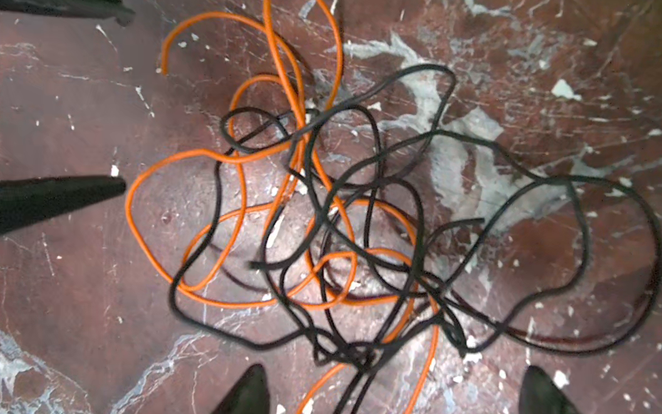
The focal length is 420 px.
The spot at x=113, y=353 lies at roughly 8.2 in from the camera.
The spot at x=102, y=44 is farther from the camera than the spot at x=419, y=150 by 1.6 in.
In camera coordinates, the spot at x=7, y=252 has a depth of 8.7 in.
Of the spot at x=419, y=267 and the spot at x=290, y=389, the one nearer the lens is the spot at x=419, y=267.
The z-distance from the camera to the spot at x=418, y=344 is 6.1 in.
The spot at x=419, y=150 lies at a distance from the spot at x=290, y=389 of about 4.0 in.
